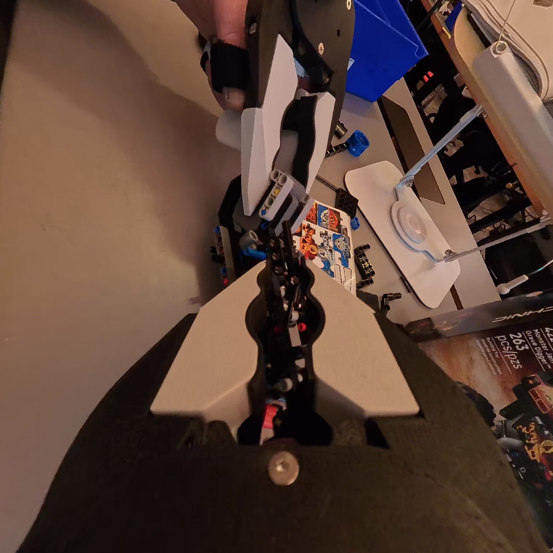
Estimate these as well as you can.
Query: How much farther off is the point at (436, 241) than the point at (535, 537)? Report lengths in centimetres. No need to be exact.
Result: By about 37 centimetres.
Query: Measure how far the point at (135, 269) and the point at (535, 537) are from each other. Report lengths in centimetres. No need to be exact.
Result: About 21 centimetres, straight-line.
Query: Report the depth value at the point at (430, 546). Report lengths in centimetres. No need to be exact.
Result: Its depth is about 4 centimetres.
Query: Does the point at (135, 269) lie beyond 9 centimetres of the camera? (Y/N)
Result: Y
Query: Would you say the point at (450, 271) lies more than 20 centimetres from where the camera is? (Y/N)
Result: Y
